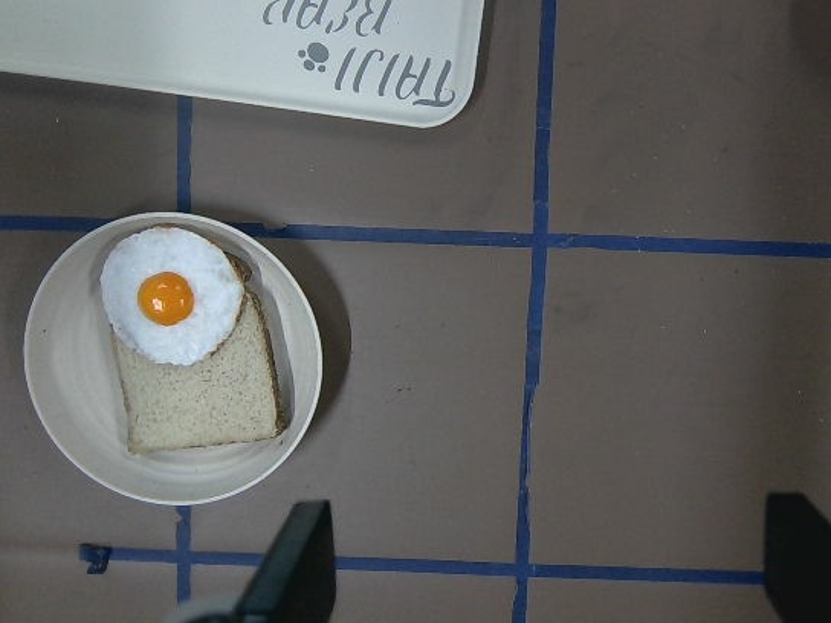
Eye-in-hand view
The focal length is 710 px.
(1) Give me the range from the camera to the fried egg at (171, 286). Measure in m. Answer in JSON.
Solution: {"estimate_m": 0.464}
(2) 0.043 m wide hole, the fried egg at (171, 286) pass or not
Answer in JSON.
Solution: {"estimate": false}
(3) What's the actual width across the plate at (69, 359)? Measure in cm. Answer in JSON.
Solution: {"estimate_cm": 19.8}
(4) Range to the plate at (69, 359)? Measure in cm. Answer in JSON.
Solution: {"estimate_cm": 48.8}
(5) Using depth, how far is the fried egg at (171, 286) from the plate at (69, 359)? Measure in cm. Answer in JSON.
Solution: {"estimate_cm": 10.0}
